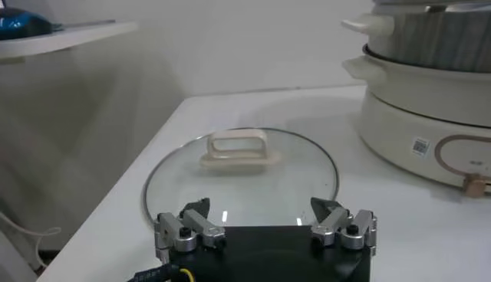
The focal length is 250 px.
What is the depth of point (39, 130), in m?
0.81
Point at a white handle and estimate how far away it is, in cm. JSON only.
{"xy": [372, 24], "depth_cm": 31.0}
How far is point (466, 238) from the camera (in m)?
0.26
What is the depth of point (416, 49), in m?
0.28
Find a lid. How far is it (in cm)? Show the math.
Position in the image: (258, 169)
Edges: (149, 177), (337, 177)
Apparent span = 337 - 149 = 188 px
Actual span ~ 28.8 cm
Depth = focal length * actual span / apparent span = 250 * 28.8 / 188 = 38.3 cm
